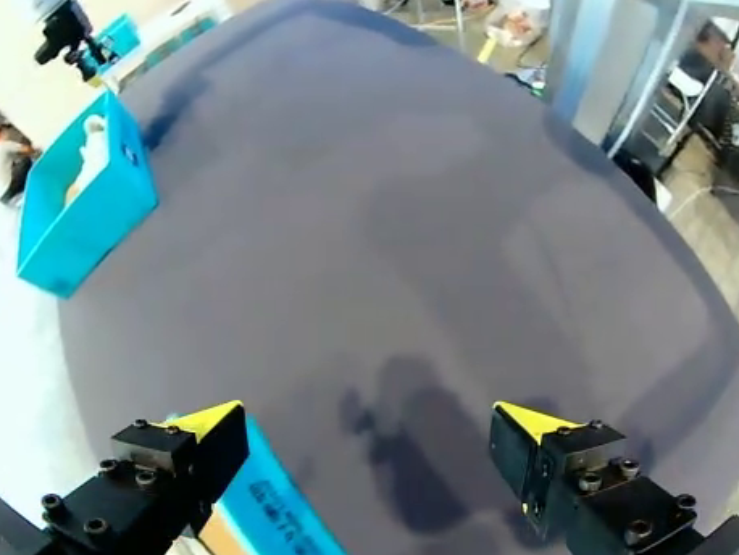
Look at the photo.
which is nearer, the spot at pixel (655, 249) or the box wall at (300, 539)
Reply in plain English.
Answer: Between the box wall at (300, 539) and the spot at pixel (655, 249), the nearer to the camera turns out to be the box wall at (300, 539).
